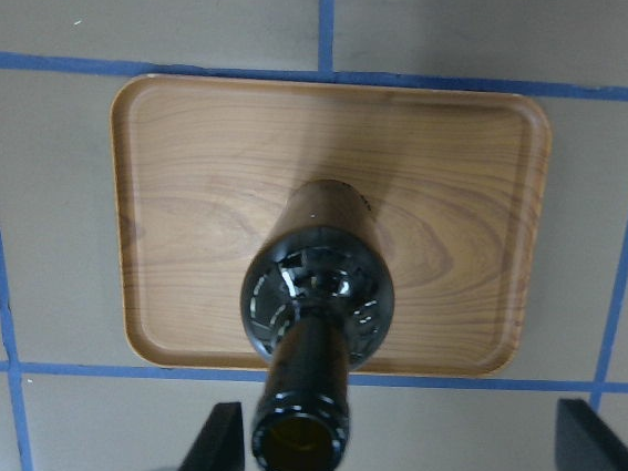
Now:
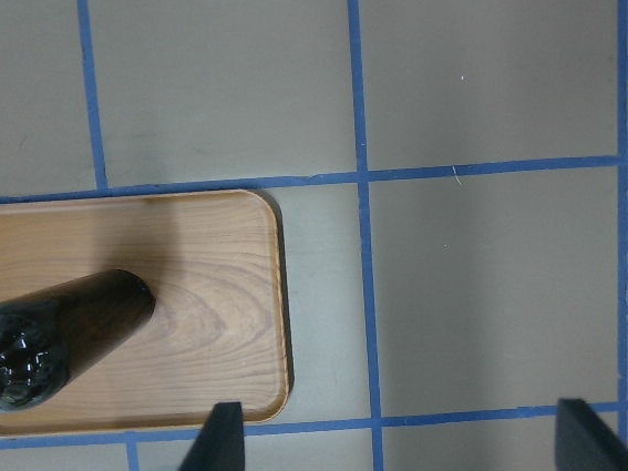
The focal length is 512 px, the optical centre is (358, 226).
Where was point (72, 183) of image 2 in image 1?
[286, 58]
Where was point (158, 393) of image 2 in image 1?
hidden
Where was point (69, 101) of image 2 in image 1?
out of view
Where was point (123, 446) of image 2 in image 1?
hidden
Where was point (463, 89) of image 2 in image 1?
out of view
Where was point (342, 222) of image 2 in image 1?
[621, 151]
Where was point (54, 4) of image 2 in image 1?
out of view
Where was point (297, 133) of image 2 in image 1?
[594, 27]
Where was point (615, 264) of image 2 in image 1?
out of view
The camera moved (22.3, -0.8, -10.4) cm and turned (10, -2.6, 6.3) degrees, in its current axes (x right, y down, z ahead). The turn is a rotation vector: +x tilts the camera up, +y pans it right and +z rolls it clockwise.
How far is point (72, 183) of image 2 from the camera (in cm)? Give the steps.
Match in image 1: (286, 58)
Lens distortion: small
Without the rotation = (286, 58) rotated by (-10, 2.6, -6.3) degrees = (300, 160)
Parallax in x = 300 - 72 = 228 px
Pixels from centre = 300 - 358 = -58 px
Depth = (focal length × move right - pixels from centre × move ahead) / parallax = (512 × 22.3 - (-58) × (-10.4)) / 228 = (11417.6 - 603.2) / 228 = 10814.4 / 228 = 47.4 cm
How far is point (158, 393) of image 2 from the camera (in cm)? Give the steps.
Match in image 1: hidden, so can't triangulate
Depth by eye ≈ 49.4 cm
